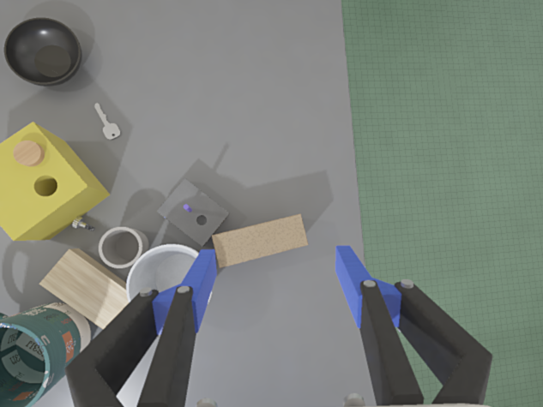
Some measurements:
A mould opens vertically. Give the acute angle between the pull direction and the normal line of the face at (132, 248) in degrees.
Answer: 0
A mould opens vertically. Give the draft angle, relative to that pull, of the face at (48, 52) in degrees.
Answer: 90
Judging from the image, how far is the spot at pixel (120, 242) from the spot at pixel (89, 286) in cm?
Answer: 6.0
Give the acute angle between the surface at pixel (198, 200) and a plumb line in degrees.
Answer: 90
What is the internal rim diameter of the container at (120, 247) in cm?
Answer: 3.9
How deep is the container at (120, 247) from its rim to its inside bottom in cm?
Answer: 4.5
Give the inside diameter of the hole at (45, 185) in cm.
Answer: 2.2
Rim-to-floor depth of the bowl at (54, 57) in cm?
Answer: 2.4
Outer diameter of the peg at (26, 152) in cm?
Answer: 2.5
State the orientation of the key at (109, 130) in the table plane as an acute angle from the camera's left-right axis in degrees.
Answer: 61
